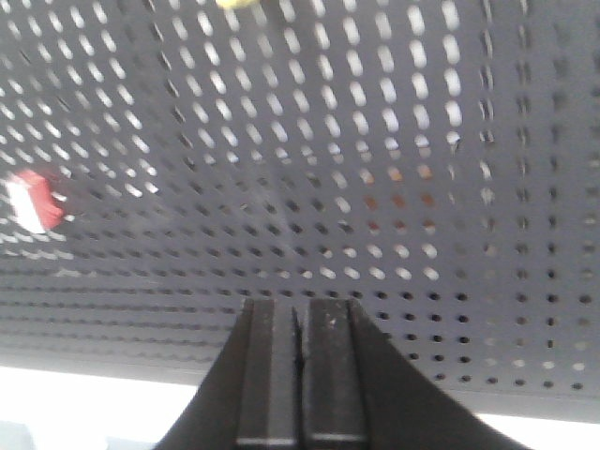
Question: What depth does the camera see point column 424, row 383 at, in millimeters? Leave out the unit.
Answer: 75

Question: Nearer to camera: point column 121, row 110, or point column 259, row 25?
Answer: point column 259, row 25

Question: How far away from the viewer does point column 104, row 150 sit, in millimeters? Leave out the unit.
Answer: 308

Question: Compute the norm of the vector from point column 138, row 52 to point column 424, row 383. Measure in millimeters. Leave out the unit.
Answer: 262

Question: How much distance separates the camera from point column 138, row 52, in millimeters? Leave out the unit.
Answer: 277

